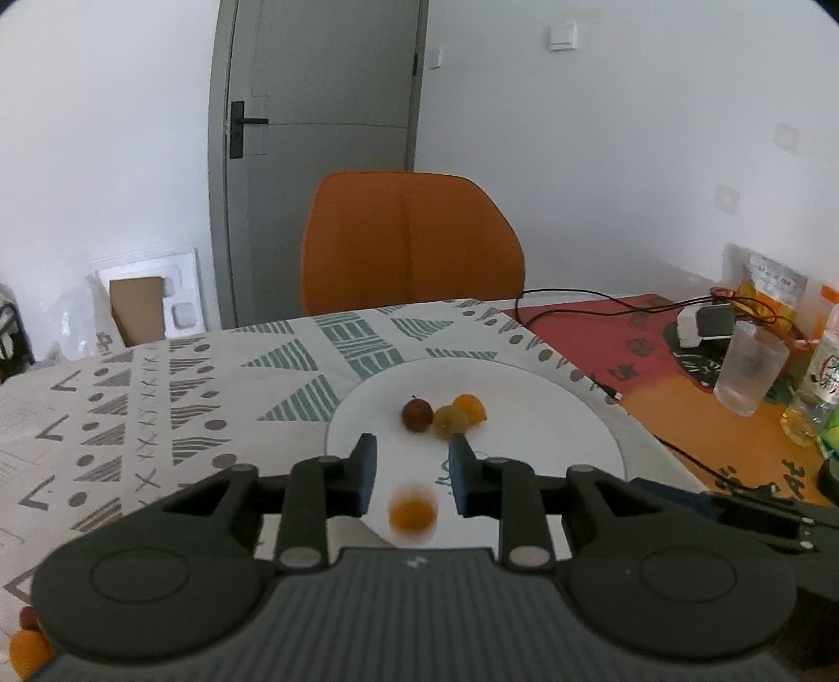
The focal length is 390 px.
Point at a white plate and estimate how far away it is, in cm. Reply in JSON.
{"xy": [540, 425], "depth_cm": 30.6}
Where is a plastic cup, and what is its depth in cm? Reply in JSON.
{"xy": [738, 384], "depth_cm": 37.3}
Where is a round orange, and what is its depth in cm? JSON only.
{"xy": [473, 408], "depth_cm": 30.8}
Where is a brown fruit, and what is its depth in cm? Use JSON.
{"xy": [418, 415], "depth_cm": 30.0}
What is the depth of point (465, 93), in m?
1.22
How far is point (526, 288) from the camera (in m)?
1.18
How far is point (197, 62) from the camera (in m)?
1.01
